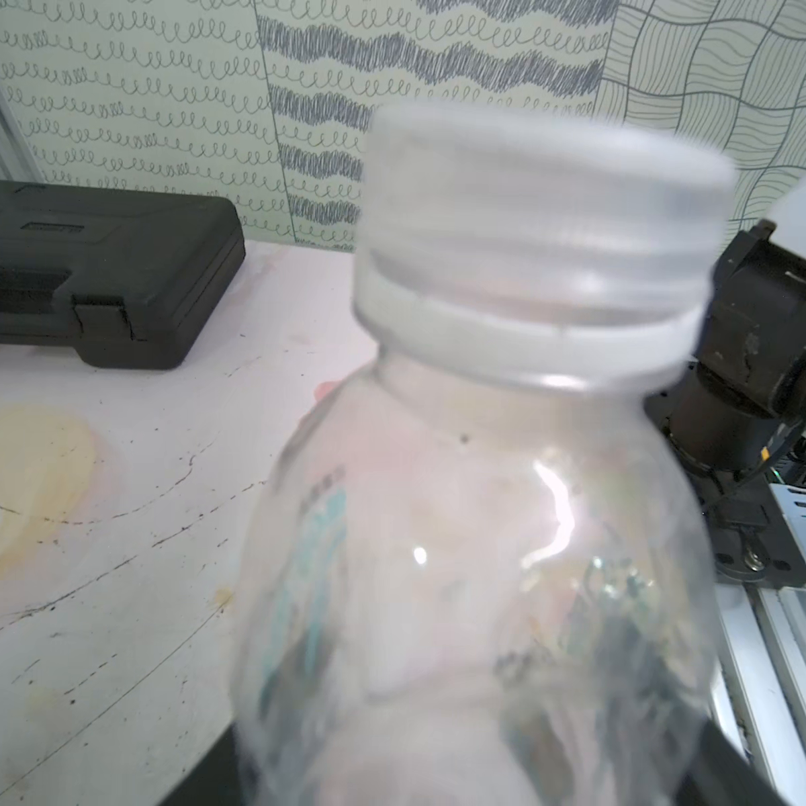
the black case seen at (102, 273) distance along gripper axis - 27.5 centimetres
wrist frame vert delta from the gripper's centerline to the black case seen at (102, 273) - 1.0 centimetres up
sideways alignment to the black case seen at (102, 273) - 27.1 centimetres to the left
